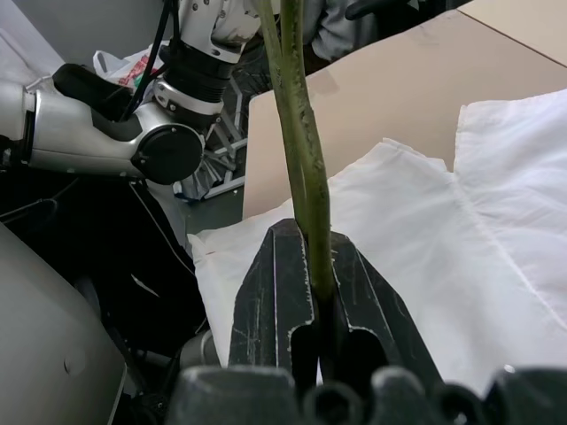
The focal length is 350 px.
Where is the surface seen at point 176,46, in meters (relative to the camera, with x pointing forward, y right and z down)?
(0.291, -0.085, -0.138)

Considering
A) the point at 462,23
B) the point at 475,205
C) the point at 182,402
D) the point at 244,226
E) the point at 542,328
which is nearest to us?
the point at 182,402

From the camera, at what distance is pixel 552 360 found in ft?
0.579

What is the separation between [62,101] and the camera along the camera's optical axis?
0.966 feet

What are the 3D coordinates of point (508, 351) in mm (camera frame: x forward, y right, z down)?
(189, 126, 78)

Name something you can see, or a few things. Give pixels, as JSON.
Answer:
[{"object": "green wire", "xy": [302, 160]}]

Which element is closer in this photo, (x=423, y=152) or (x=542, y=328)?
(x=542, y=328)

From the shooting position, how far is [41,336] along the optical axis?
0.754ft

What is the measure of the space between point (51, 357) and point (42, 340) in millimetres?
13

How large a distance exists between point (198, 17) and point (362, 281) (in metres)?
0.280

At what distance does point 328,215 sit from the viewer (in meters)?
0.068

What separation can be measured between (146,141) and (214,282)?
0.143 metres

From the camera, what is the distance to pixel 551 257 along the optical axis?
0.223 m

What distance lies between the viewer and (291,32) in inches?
2.55

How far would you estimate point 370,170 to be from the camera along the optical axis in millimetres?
372

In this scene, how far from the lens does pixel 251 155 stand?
1.698ft

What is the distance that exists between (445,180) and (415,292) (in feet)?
0.390

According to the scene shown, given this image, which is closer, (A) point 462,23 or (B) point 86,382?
(B) point 86,382
